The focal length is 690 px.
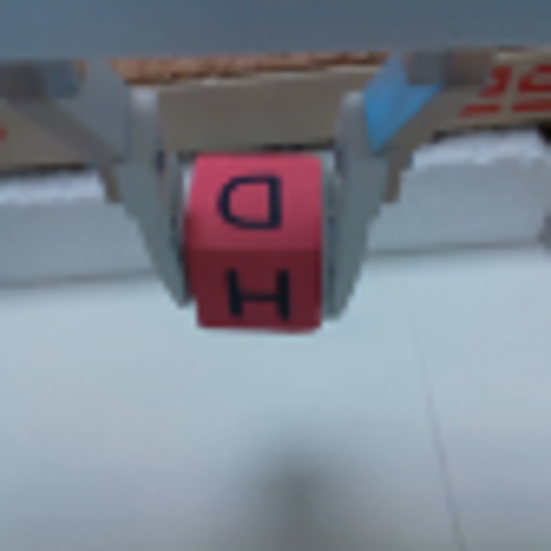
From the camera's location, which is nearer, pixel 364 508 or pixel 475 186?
pixel 364 508

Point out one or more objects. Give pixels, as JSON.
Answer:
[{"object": "pink lettered cube", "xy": [252, 239]}]

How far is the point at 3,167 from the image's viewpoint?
0.301 metres

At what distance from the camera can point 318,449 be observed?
277mm

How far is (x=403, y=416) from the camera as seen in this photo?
28.3 cm

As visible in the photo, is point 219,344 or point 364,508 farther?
point 219,344

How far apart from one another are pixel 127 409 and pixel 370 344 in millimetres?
108

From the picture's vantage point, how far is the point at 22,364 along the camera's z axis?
12.22 inches

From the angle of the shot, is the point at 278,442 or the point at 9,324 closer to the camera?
the point at 278,442

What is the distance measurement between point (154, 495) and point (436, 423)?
0.379 ft

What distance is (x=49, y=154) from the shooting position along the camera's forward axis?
11.60 inches

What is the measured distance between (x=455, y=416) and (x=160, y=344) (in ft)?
0.433

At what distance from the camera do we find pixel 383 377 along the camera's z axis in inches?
11.61

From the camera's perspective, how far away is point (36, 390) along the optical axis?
0.991 ft

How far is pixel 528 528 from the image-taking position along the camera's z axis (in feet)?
0.831

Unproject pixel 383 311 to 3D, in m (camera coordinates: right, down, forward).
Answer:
(0.046, 0.016, 0.315)

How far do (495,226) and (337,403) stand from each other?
113 mm

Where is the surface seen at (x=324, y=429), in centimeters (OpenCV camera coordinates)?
(1.7, 6.3, 28.2)
